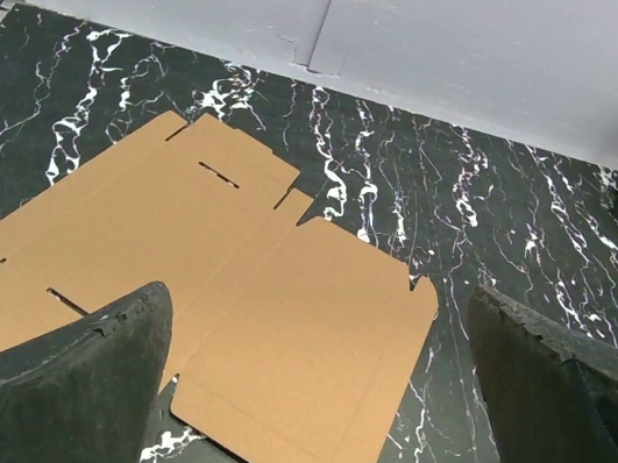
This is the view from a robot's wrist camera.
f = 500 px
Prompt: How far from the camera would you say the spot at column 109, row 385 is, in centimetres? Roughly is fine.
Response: 11 cm.

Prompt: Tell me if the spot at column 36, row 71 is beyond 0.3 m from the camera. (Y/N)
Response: Y.

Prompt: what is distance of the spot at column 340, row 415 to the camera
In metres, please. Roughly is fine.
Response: 0.39 m.

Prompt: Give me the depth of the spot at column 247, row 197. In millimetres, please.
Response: 515 mm.

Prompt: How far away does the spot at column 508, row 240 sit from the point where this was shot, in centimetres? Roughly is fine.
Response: 60 cm.

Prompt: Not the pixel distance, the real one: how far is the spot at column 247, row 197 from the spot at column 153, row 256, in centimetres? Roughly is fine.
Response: 12 cm.

